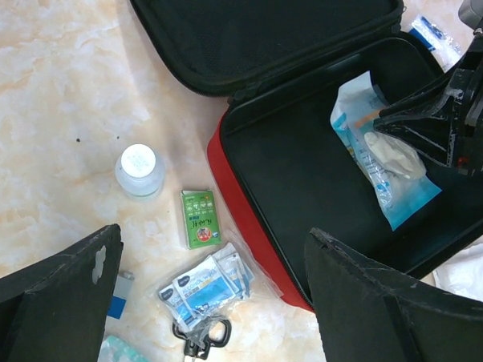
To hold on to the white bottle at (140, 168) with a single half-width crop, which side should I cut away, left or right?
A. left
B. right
B.
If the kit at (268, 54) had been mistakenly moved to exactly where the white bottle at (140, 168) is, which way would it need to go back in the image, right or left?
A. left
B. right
B.
